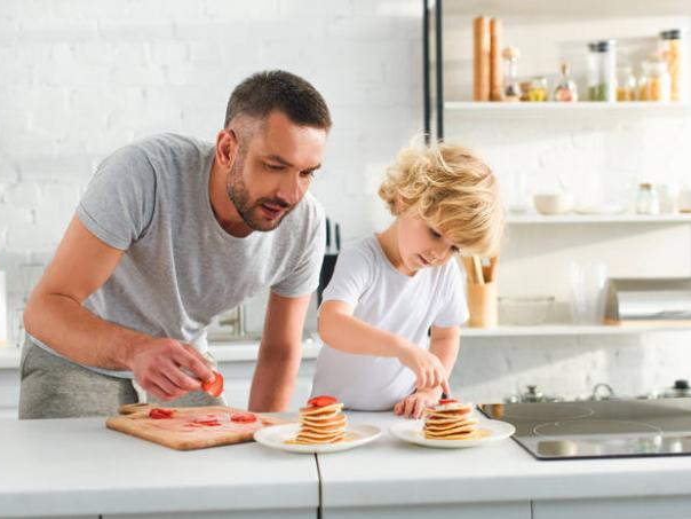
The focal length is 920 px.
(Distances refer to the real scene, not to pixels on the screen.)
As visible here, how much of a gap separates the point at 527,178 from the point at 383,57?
78 cm

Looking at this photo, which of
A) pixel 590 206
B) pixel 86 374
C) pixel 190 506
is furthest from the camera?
pixel 590 206

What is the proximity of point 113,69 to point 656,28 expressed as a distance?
2237mm

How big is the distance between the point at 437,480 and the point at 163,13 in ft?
9.21

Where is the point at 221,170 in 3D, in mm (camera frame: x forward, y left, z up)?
(2000, 268, 193)

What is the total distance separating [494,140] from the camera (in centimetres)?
381

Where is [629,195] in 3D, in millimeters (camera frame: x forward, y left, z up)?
(3752, -1159, 261)

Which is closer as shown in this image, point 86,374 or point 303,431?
point 303,431

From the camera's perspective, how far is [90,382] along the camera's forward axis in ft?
7.02

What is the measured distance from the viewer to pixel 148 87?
12.1 ft

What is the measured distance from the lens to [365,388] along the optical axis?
2230 mm

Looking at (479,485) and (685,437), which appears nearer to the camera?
(479,485)

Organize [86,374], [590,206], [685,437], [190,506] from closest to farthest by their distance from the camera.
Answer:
[190,506] < [685,437] < [86,374] < [590,206]

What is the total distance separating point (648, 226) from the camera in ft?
12.8

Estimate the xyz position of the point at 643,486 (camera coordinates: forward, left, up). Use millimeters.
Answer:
(1372, -444, -338)

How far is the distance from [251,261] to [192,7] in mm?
1908

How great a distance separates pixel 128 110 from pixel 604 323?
2051 millimetres

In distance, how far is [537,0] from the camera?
11.8ft

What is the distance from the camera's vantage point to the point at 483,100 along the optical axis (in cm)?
353

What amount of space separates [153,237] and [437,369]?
698 mm

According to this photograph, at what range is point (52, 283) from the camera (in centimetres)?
185

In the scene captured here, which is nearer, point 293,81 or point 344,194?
point 293,81

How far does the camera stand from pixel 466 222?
2.10m
